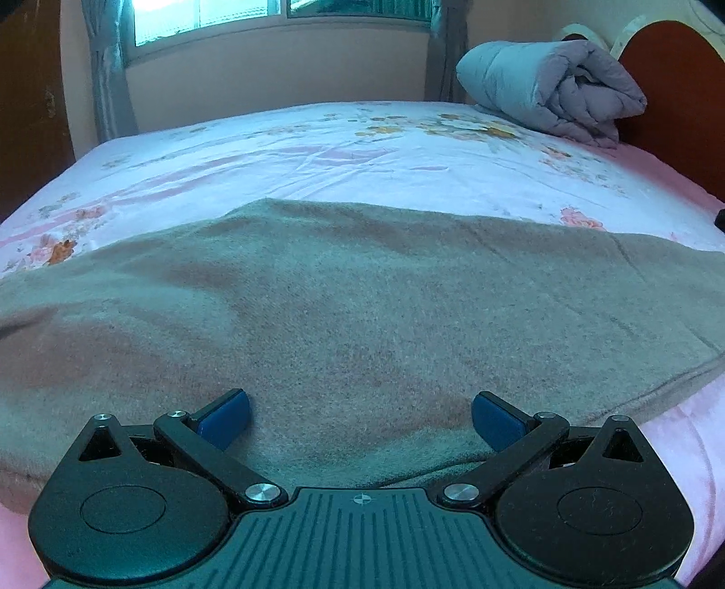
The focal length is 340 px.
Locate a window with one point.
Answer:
(270, 10)

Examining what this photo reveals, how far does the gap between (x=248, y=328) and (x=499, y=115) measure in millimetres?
1188

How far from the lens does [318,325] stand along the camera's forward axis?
18.2 centimetres

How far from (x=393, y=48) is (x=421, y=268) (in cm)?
173.0

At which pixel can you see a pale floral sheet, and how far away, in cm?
(316, 153), 45.7 cm

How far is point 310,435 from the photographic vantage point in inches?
5.20

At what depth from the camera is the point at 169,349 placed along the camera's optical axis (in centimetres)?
16.4

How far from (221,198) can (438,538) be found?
1.236 ft

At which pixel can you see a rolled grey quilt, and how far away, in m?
[552,91], 0.668 m

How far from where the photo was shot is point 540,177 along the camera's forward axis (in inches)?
16.43

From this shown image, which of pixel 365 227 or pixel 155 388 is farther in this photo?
pixel 365 227

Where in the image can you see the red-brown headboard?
[680, 91]

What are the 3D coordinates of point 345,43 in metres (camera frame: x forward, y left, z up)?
(1.268, 0.083, 1.322)

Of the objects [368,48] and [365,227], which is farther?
[368,48]

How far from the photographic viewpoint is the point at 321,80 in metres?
1.354

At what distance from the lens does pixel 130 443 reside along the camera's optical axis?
6.8 centimetres

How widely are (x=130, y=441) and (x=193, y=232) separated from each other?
0.209 m

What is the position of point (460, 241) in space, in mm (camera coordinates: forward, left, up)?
(246, -74, 55)

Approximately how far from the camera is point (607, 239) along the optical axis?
0.884 feet

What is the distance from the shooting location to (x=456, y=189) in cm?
35.4

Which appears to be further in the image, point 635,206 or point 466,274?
point 635,206
